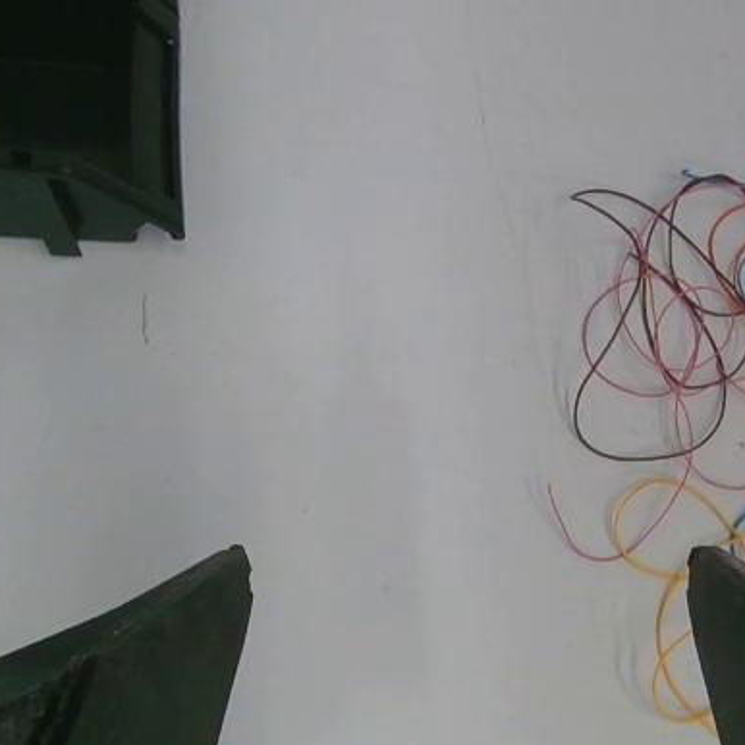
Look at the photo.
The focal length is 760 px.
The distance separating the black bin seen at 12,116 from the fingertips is 375 millimetres.
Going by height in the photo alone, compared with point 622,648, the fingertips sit higher.
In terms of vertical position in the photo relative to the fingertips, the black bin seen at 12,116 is further up.
